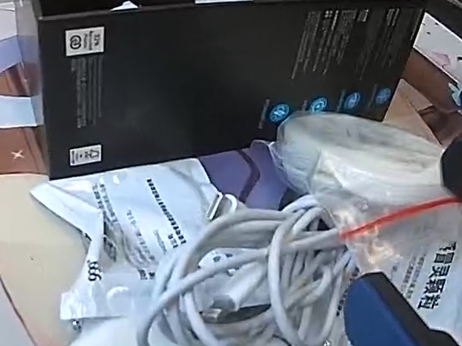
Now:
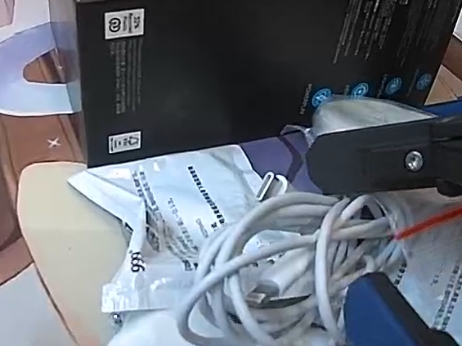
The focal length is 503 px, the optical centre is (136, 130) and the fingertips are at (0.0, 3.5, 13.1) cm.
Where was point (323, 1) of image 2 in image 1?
[283, 19]
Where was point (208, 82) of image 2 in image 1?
[168, 97]
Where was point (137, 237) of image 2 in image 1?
[95, 247]
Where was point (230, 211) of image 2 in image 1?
[186, 223]
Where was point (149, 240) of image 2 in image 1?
[106, 249]
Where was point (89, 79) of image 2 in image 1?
[50, 94]
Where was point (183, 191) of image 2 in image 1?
[142, 203]
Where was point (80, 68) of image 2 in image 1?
[42, 83]
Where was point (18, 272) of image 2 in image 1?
out of view
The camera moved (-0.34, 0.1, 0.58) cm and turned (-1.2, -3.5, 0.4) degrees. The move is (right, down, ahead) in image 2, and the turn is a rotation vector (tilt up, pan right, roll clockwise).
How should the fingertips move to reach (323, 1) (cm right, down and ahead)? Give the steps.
Same point in image 1: (283, 19)
Lens distortion: too large to triangulate
Estimated depth ≈ 17.2 cm
Right of the camera ≈ 6.9 cm
Down from the camera ≈ -4.8 cm
From the fingertips = (right, down, depth) - fingertips = (6.9, -4.8, 17.2) - (0.0, 3.5, 13.1) = (6.9, -8.3, 4.1) cm
Between the fingers? no
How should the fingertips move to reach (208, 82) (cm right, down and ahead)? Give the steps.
Same point in image 1: (168, 97)
Lens distortion: too large to triangulate
Estimated depth ≈ 18.4 cm
Right of the camera = (x - centre x) × depth / focal length = (208 - 136) × 18.4 / 503 = 2.6 cm
Down from the camera = (y - centre y) × depth / focal length = (82 - 130) × 18.4 / 503 = -1.8 cm
From the fingertips = (right, down, depth) - fingertips = (2.6, -1.8, 18.4) - (0.0, 3.5, 13.1) = (2.6, -5.3, 5.3) cm
Between the fingers? no
